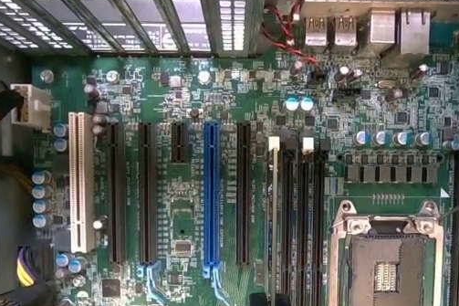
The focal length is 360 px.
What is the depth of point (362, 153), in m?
0.23
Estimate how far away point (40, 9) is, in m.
0.17
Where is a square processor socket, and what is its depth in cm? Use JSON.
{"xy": [387, 262], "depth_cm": 23.7}
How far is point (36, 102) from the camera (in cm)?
20.7
